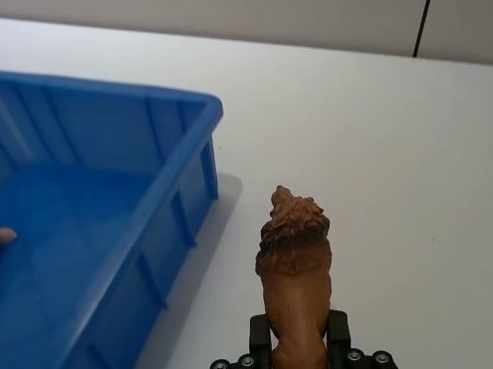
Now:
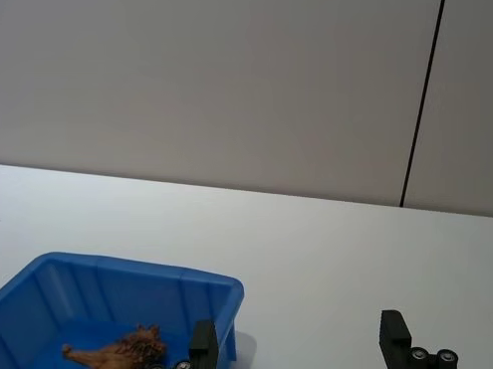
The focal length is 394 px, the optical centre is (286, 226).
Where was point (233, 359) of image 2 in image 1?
[215, 197]
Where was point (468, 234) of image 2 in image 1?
[491, 82]
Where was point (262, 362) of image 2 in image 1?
[248, 203]
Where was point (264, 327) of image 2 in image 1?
[252, 170]
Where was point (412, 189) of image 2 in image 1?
[429, 38]
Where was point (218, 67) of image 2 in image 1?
out of view
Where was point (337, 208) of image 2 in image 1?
[339, 57]
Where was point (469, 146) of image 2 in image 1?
out of view
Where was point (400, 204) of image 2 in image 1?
[414, 53]
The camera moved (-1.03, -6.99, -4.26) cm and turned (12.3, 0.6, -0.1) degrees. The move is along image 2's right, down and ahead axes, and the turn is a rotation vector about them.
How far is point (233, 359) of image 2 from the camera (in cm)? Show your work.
In image 1: (215, 197)
Lens distortion: small
Without the rotation = (215, 197) rotated by (-12.3, -0.6, 0.1) degrees = (210, 282)
Disparity in y = 282 - 359 = -77 px
Pixels from centre = 282 - 226 = 56 px
Depth = (focal length · move down - pixels from centre · move ahead) / disparity = (394 · (-6.99) - 56 · (-4.26)) / (-77) = (-2754.06 - (-238.56)) / (-77) = -2515.5 / (-77) = 32.7 cm
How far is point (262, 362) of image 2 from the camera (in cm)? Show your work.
In image 1: (248, 203)
Lens distortion: small
Without the rotation = (248, 203) rotated by (-12.3, -0.6, 0.1) degrees = (243, 288)
Disparity in y = 288 - 362 = -74 px
Pixels from centre = 288 - 226 = 62 px
Depth = (focal length · move down - pixels from centre · move ahead) / disparity = (394 · (-6.99) - 62 · (-4.26)) / (-74) = (-2754.06 - (-264.12)) / (-74) = -2489.94 / (-74) = 33.6 cm
